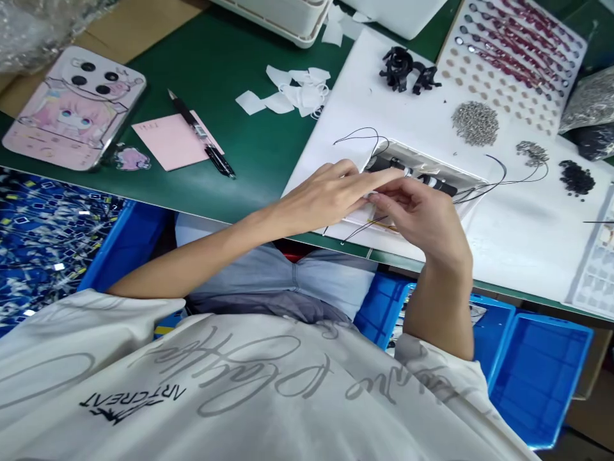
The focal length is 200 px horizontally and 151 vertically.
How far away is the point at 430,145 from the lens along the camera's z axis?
1.027ft

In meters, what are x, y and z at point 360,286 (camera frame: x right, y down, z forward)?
(0.142, 0.198, 0.540)

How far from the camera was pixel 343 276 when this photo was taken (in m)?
0.531

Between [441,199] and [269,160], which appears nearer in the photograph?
[441,199]

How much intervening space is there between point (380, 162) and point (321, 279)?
36.7 centimetres

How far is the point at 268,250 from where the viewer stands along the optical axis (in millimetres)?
488

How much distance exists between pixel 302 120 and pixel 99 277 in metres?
0.498

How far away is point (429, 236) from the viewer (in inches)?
8.35

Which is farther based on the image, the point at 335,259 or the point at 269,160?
the point at 335,259

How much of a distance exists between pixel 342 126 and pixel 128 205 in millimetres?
403

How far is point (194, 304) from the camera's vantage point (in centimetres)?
38.1

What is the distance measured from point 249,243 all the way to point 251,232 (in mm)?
18

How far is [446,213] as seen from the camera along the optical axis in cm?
20.6

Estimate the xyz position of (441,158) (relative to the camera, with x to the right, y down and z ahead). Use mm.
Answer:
(213, -151, 320)

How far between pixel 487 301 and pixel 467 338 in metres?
0.478

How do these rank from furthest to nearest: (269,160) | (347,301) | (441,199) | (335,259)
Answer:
(335,259)
(347,301)
(269,160)
(441,199)

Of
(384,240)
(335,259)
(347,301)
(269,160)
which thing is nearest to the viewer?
(269,160)

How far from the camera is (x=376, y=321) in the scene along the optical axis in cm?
56.9

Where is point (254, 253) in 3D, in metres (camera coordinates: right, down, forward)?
(-0.121, 0.070, 0.456)

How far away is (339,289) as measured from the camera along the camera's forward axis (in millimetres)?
498

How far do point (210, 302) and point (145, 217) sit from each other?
27.6cm

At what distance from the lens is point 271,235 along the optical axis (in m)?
0.226
